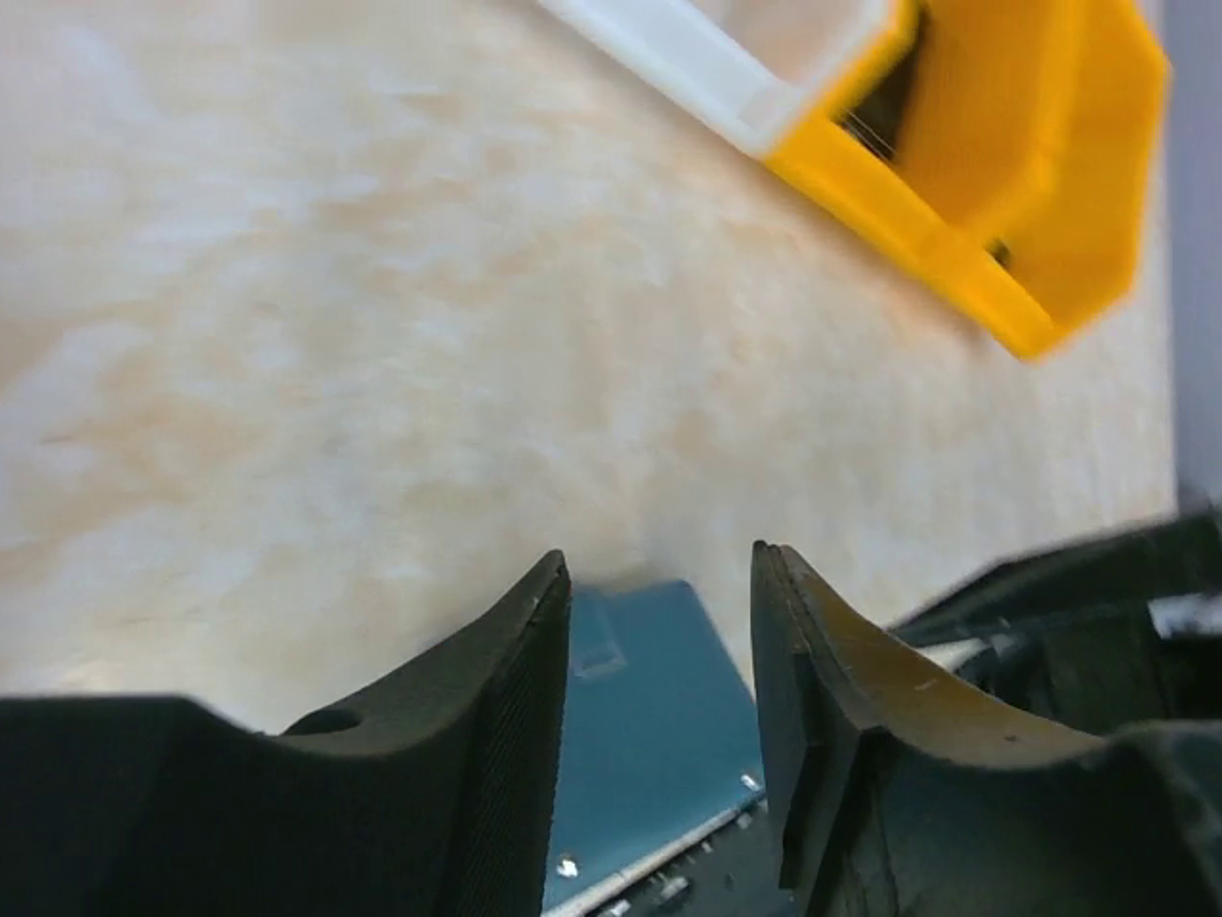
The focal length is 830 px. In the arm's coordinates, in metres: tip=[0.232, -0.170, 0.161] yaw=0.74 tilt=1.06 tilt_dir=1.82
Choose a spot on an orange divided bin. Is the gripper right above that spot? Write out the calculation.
Orange divided bin: at (953, 115)
Going straight down, the gripper lands at: (371, 521)
Error right in the image ≈ 0.267 m
Error up in the image ≈ 0.191 m
Image right, in the arm's axes = (cos(yaw), sin(yaw)) = (cos(0.74), sin(0.74)) = (0.738, 0.674)
Image up, in the arm's axes = (-sin(yaw), cos(yaw)) = (-0.674, 0.738)
Move = error right · image right + error up · image up = 0.267 · (0.738, 0.674) + 0.191 · (-0.674, 0.738) = (0.068, 0.321) m
Goal = tip + move = (0.232, -0.170) + (0.068, 0.321) = (0.300, 0.151) m
Length of the move = √(0.068² + 0.321²) = 0.328 m
Lined up (within 0.02 m)? 0.328 ≥ 0.02, so no
